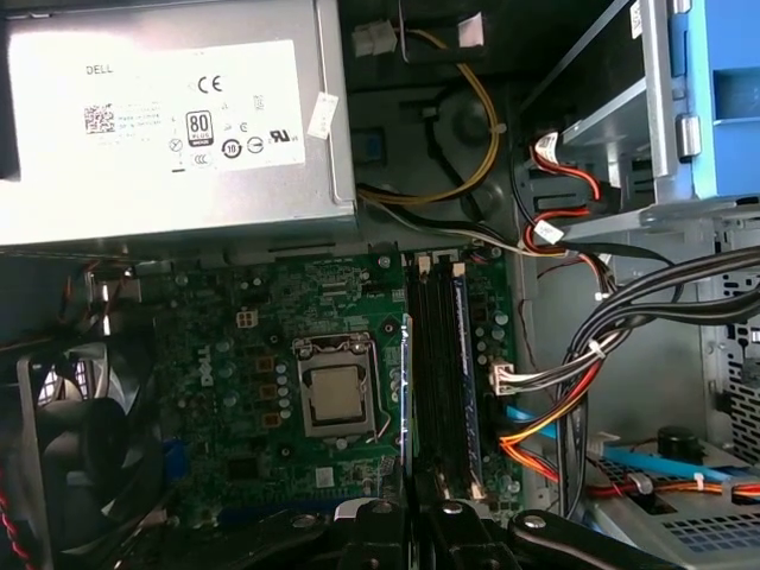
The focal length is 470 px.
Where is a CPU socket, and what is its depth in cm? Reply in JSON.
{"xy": [336, 362], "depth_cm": 30.4}
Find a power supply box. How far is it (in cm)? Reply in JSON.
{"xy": [168, 127], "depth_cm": 16.1}
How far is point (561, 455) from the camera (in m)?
0.27
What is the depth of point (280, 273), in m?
0.30
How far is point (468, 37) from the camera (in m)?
0.17
